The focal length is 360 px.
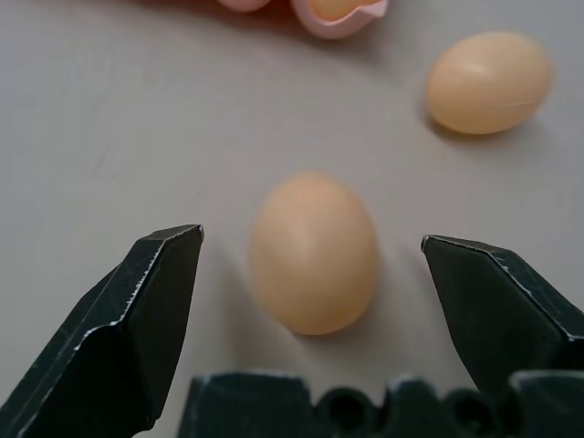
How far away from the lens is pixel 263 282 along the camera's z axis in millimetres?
104

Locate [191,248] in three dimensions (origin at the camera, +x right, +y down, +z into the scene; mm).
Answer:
(-24, 8, 91)

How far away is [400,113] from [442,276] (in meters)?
0.093

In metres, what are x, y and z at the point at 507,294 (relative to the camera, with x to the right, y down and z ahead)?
(0.041, 0.014, 0.066)

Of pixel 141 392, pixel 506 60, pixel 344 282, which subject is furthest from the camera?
pixel 506 60

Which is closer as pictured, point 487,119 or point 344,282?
point 344,282

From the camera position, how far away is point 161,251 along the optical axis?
0.071 meters

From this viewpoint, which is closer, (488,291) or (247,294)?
(488,291)

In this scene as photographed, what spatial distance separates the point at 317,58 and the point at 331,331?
0.132 meters

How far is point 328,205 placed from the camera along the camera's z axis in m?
0.101

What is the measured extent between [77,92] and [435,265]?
0.529 ft

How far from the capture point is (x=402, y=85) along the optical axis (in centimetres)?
17.0

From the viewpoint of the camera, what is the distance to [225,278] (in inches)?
4.71

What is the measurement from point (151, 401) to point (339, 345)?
65 millimetres

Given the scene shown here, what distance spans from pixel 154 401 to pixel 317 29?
0.158 meters

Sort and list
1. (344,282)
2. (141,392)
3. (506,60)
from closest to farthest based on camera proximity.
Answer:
(141,392), (344,282), (506,60)

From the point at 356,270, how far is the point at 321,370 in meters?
0.036

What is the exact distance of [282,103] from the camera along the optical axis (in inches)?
6.36

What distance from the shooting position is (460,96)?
5.55 inches

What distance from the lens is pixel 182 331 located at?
0.081 m

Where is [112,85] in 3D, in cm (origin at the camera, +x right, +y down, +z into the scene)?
(-7.8, -6.0, 16.1)

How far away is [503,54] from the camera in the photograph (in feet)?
0.445
